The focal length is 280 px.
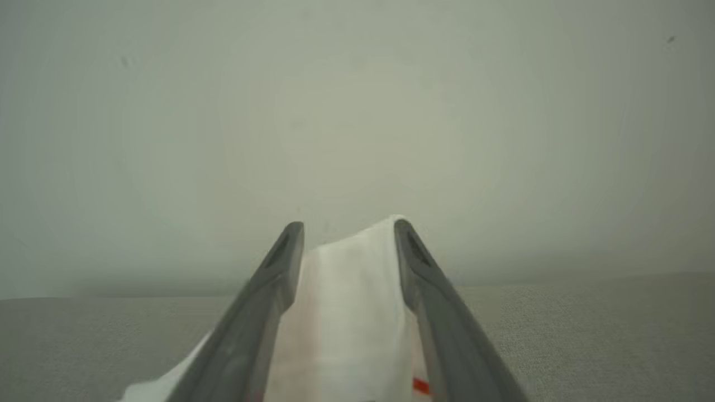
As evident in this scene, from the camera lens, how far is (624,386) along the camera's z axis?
0.576ft

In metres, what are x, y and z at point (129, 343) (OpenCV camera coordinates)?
(-0.235, 0.123, 0.270)

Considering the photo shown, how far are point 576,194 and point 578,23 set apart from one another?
7.84 inches

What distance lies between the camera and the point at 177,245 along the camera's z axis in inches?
18.35

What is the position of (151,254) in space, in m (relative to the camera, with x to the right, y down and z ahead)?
(-0.373, 0.058, 0.482)

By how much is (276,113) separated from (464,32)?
22.6 centimetres

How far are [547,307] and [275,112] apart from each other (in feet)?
1.175

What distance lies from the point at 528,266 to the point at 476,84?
0.946 ft

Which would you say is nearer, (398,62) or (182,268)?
(398,62)

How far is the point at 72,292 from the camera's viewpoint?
1.811ft

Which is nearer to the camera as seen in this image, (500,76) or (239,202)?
(500,76)

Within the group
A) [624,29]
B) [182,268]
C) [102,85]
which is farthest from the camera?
[182,268]

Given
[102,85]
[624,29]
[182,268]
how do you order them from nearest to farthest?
[624,29] → [102,85] → [182,268]

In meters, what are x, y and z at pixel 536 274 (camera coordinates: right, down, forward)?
(0.283, 0.083, 0.435)

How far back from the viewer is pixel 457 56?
0.942ft

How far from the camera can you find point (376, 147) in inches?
13.69

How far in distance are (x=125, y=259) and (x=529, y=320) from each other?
635mm

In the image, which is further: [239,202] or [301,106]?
[239,202]

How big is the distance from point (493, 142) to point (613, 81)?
0.133 metres

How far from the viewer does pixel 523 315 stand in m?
0.241

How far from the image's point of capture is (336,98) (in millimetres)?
321

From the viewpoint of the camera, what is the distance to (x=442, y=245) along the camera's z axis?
41.9 cm

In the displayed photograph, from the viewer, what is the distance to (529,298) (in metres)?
0.257
